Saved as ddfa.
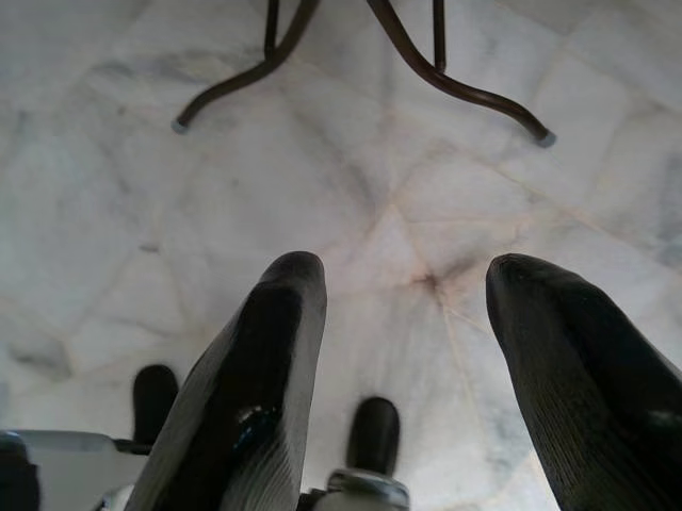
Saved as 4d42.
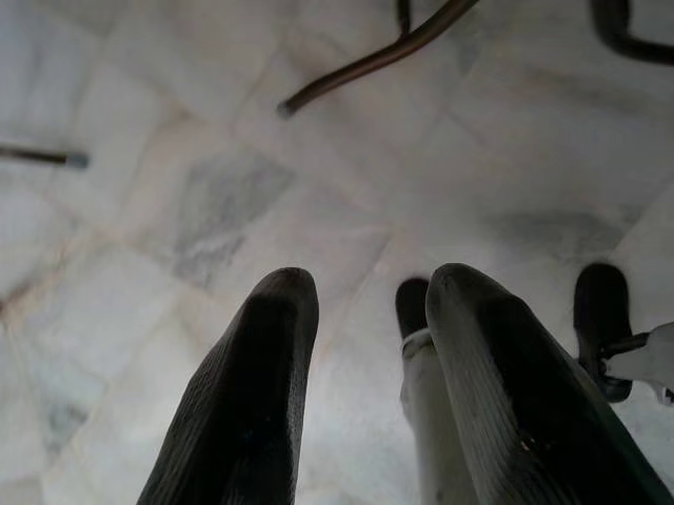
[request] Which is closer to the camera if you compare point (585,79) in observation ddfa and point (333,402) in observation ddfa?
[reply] point (333,402) in observation ddfa
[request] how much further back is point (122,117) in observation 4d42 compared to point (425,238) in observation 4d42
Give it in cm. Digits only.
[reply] 13.6
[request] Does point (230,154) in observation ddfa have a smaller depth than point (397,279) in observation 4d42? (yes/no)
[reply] no
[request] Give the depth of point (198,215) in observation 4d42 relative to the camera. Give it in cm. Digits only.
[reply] 72.1
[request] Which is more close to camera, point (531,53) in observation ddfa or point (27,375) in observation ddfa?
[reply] point (27,375) in observation ddfa
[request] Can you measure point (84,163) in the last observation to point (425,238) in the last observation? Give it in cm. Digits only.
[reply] 63.6
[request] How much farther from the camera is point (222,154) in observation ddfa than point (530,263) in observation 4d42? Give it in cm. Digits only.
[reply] 13.2
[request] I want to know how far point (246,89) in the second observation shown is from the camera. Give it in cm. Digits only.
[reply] 72.8
